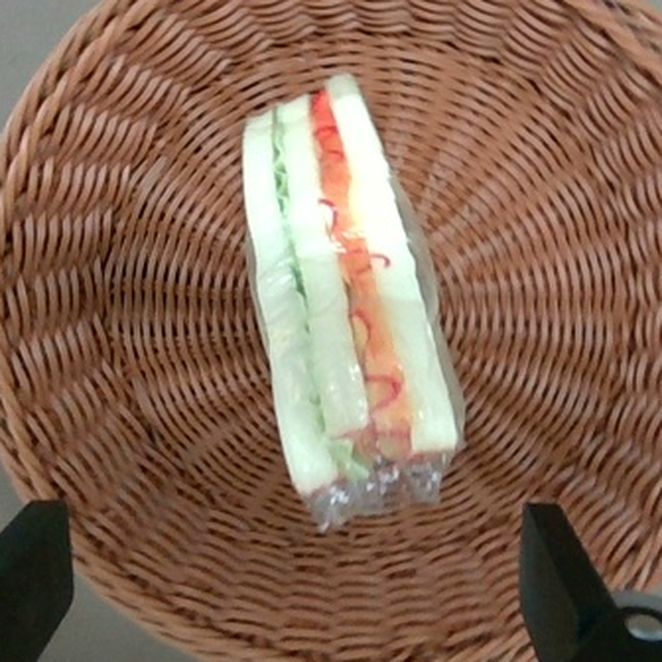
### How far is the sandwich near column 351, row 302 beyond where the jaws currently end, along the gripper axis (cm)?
6.2 centimetres

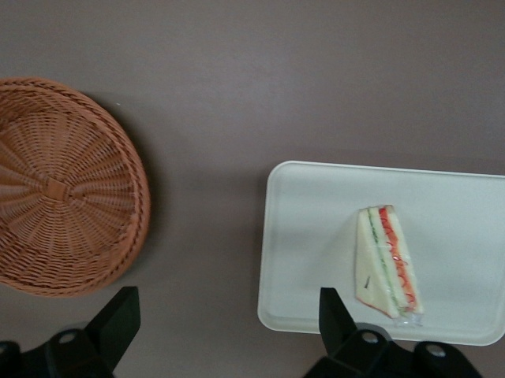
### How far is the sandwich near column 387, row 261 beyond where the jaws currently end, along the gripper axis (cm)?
21.4 centimetres

